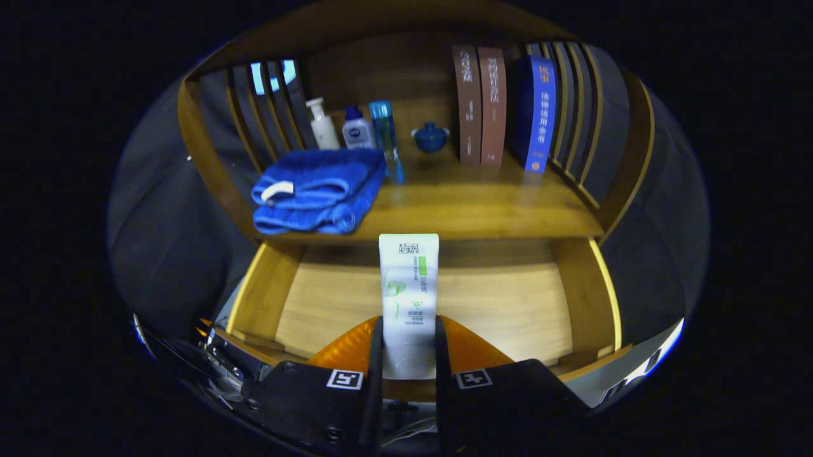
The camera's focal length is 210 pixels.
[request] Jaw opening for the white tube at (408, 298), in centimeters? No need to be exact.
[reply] 4 cm
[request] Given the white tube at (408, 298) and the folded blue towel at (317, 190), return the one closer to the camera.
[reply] the white tube
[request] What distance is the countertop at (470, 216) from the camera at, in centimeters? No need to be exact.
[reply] 25 cm
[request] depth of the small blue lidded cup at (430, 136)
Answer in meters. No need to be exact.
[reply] 0.34 m
